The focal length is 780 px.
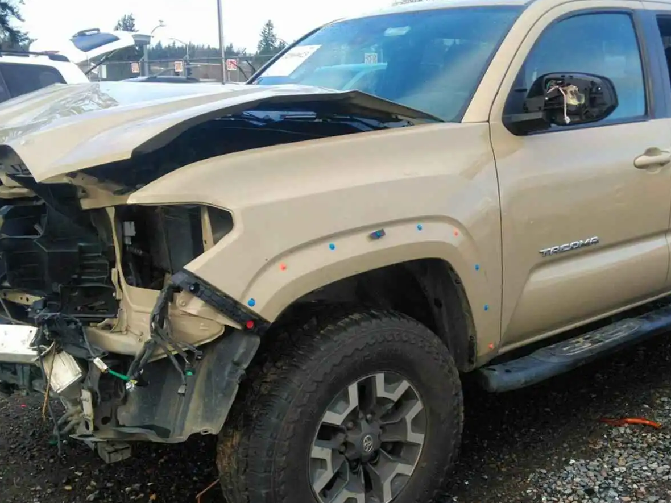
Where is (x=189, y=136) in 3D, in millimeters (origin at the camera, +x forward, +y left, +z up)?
(2713, 492, 389)

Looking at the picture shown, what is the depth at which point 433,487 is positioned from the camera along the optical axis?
2.87 metres

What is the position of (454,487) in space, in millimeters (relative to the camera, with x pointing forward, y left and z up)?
(3256, -504, -999)

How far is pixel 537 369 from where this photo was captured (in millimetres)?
3168

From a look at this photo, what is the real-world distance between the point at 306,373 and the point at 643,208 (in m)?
1.94

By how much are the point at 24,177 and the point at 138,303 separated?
627mm

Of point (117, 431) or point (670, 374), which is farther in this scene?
point (670, 374)

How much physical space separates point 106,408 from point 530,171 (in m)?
1.79

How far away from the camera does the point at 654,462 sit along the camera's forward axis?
3400mm

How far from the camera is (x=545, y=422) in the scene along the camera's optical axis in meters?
3.87

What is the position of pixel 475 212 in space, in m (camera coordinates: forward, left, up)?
(2.86, -0.51, 0.14)

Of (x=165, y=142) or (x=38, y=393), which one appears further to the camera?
(x=38, y=393)

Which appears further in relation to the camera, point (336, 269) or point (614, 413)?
point (614, 413)

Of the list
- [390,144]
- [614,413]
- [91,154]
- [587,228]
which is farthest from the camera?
[614,413]

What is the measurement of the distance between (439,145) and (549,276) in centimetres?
81

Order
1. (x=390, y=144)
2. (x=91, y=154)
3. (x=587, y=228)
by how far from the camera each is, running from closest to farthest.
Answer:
(x=91, y=154)
(x=390, y=144)
(x=587, y=228)

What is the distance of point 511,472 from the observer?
11.0ft

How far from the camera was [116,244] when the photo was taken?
256cm

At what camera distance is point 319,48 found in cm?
413

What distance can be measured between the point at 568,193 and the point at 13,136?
82.3 inches

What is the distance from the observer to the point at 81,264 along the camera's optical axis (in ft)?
8.52

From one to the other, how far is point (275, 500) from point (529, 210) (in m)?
1.48

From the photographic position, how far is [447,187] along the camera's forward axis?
2797mm
